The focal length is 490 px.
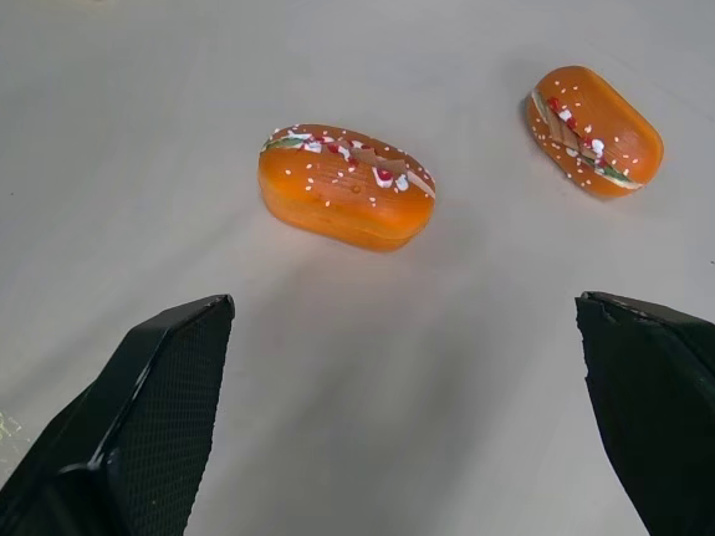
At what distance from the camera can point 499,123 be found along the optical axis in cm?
28.3

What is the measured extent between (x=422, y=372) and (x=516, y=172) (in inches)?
5.16

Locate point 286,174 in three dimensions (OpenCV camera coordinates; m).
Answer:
(-0.028, -0.037, 0.197)

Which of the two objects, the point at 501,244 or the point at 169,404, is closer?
the point at 169,404

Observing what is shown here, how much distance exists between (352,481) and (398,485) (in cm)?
1.7

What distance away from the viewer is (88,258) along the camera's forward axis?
0.199 m

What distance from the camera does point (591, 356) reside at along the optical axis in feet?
0.306

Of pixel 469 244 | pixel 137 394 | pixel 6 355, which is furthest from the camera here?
pixel 469 244

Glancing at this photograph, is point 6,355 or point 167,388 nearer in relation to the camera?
point 167,388

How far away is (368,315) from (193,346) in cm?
13.5

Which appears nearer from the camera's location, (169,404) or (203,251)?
(169,404)

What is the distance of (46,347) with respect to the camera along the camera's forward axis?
7.11 inches

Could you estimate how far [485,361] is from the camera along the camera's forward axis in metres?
0.208

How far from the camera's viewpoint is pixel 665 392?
7.0cm

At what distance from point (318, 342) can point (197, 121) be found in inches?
5.00

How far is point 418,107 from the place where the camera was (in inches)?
10.84

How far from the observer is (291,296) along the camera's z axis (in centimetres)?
20.9

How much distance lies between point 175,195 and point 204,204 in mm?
13

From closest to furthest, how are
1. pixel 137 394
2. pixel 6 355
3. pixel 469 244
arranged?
pixel 137 394
pixel 6 355
pixel 469 244

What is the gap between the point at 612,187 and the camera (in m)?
0.251

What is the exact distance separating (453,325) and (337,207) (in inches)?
2.84

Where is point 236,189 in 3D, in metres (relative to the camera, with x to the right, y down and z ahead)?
(-0.056, -0.036, 0.229)

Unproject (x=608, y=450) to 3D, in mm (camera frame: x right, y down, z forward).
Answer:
(44, 32, 87)
